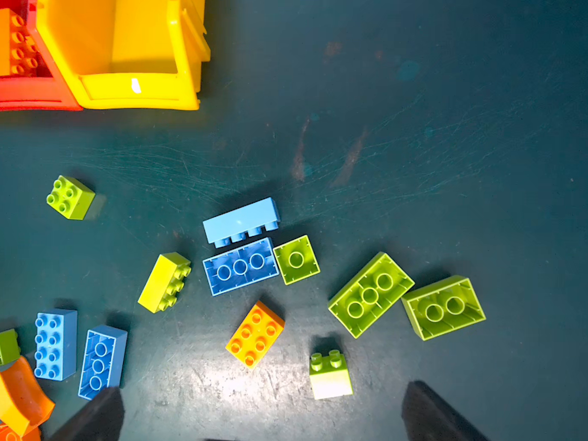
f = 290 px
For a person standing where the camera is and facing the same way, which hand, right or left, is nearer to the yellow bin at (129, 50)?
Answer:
left
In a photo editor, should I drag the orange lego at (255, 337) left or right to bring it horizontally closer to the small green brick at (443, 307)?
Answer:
right
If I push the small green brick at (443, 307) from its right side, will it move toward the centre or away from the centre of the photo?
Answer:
toward the centre
